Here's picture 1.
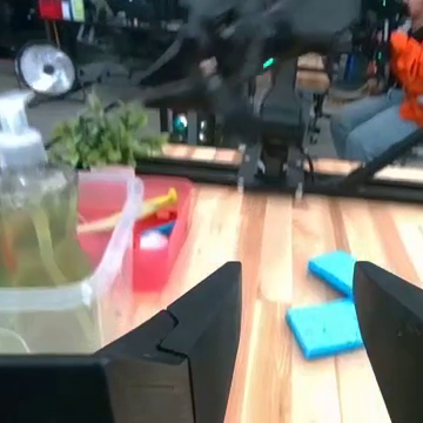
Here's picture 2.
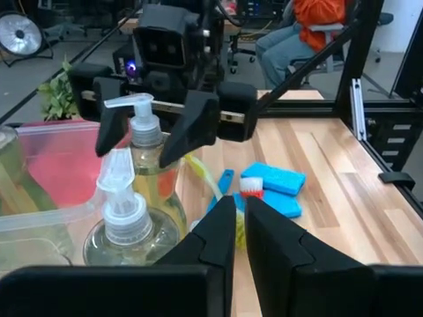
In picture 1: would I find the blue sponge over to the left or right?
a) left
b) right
b) right
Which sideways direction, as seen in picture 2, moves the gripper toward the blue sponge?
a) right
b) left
a) right
